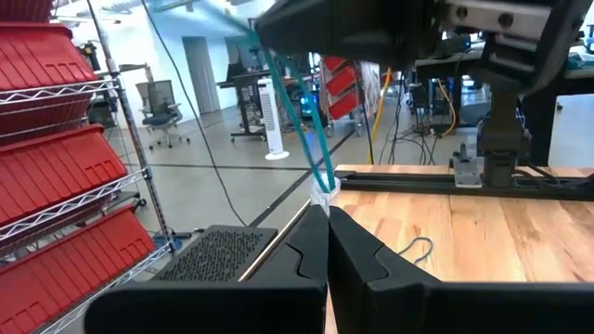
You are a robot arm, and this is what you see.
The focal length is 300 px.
> How far is the spot at pixel (18, 268) from me, looking through this camera?
(A) 22.4 in
(B) 35.4 in
B
> In this picture, how far from the camera is the spot at pixel (356, 55)?
(A) 29.9 in
(B) 6.2 in
(C) 17.7 in
(D) 10.5 in
B
> How far away does the spot at pixel (509, 148) sit from the point where this was shot?
(A) 5.0 in
(B) 10.7 in
(C) 22.9 in
C
> depth from camera for the spot at pixel (133, 227)
(A) 189.3 in
(B) 380.6 in
(C) 94.2 in
(D) 46.8 in
D
> What is the distance between the camera and the spot at pixel (120, 52)?
(A) 179.9 in
(B) 86.0 in
(C) 786.0 in
(D) 376.0 in
A
